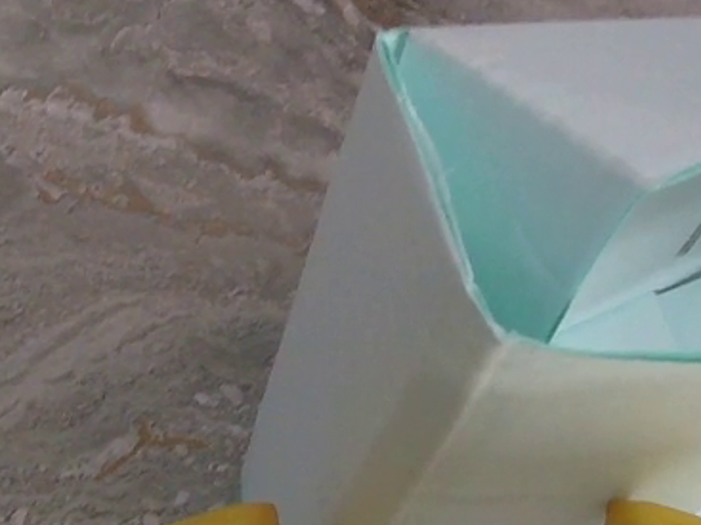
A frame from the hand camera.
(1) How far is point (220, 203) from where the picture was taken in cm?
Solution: 17
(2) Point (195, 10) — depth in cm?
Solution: 19
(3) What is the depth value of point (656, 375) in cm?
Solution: 7
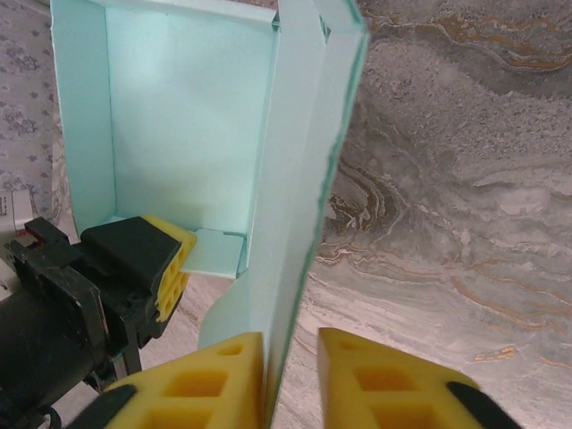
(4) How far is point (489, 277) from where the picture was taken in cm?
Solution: 21
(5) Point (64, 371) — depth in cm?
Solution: 16
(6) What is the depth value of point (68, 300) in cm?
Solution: 15
